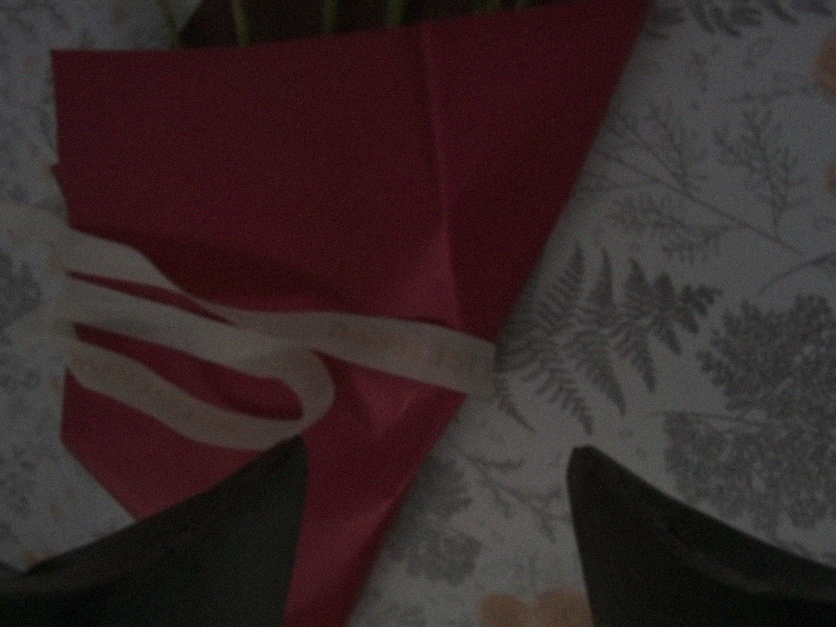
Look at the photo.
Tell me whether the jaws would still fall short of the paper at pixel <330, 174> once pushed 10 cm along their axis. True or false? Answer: True
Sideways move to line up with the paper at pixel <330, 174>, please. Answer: 5.1 cm to the left
